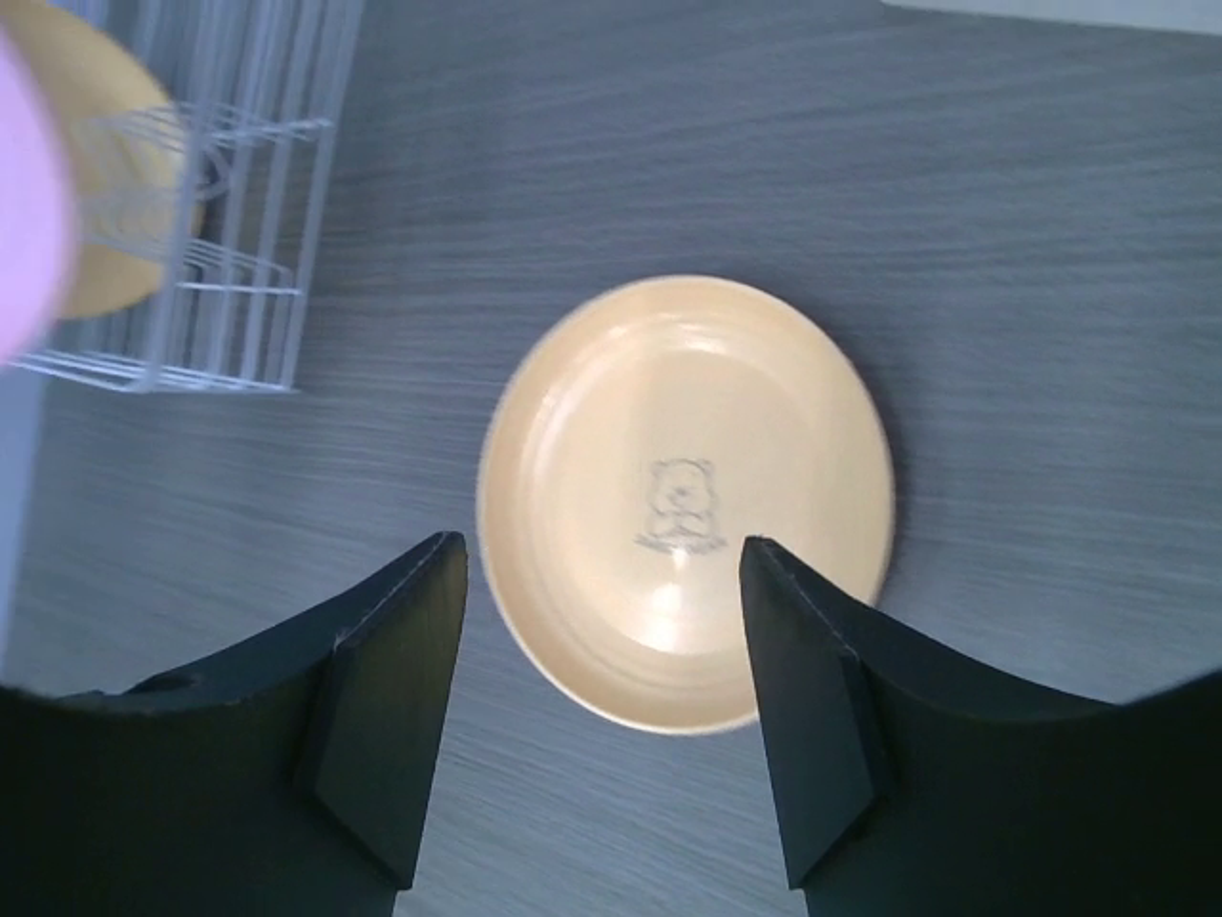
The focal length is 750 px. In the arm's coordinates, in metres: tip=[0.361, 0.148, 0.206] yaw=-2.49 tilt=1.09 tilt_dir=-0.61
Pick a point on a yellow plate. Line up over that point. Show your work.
Yellow plate: pixel (684, 419)
Spot straight below the gripper: (832, 554)
Offset right in the image ≈ -0.062 m
Offset up in the image ≈ 0.059 m
Image right, in the arm's axes = (cos(yaw), sin(yaw)) = (cos(-2.49), sin(-2.49)) = (-0.795, -0.606)
Image up, in the arm's axes = (-sin(yaw), cos(yaw)) = (0.606, -0.795)
Move = offset right * image right + offset up * image up = -0.062 * (-0.795, -0.606) + 0.059 * (0.606, -0.795) = (0.085, -0.009) m
Goal = tip + move = (0.361, 0.148) + (0.085, -0.009) = (0.446, 0.139) m
Distance to move = sqrt(0.085^2 + (-0.009)^2) = 0.085 m
Already lined up (within 0.02 m)? 0.085 >= 0.02, so no
